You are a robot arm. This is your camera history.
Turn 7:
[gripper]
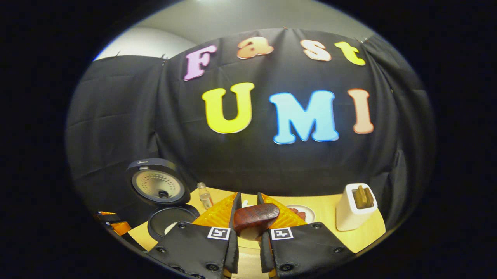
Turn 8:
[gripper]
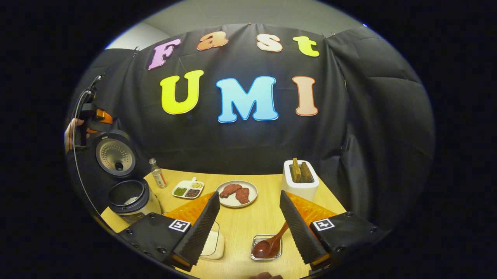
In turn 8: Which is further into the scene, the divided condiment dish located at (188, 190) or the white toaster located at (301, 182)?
divided condiment dish
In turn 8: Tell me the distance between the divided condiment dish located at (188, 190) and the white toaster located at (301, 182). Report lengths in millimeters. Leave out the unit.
521
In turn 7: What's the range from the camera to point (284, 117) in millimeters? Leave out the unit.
622
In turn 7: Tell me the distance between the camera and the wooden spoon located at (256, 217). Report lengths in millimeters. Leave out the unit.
66
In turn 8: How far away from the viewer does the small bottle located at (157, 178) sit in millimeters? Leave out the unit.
521
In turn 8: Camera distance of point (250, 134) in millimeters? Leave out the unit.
744
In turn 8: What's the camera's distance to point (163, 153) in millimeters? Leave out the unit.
771
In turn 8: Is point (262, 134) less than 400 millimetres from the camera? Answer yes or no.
No.
